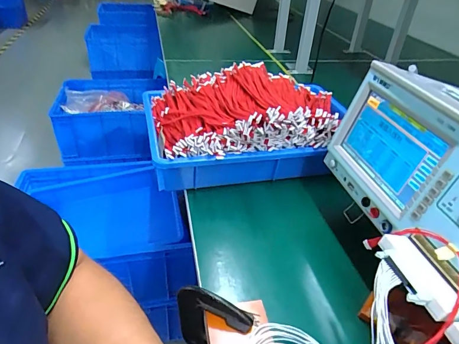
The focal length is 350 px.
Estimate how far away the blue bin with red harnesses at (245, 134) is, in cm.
68.7
